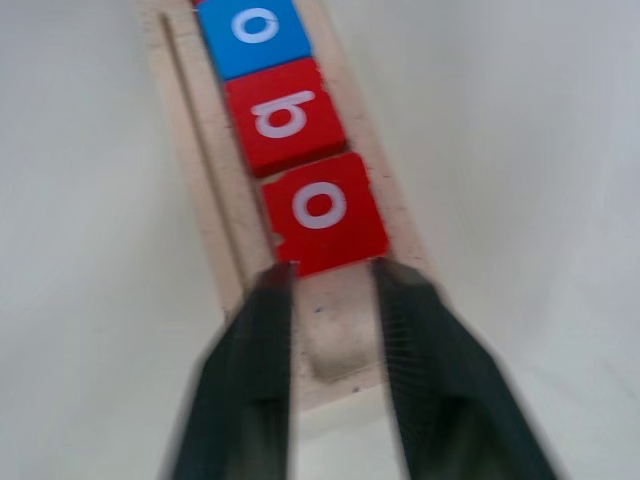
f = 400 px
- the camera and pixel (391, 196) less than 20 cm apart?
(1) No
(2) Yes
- (2)
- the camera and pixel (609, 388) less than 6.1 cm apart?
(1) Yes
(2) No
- (2)
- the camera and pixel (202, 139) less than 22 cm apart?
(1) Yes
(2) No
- (1)
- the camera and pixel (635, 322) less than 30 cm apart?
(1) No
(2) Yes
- (2)
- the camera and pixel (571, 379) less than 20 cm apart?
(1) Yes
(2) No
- (1)
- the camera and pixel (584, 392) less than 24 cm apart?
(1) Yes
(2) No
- (1)
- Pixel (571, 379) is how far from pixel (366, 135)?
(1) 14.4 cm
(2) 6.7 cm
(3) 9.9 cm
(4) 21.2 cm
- (3)
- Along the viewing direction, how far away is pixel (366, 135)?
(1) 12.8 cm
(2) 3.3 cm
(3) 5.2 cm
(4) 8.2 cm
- (1)
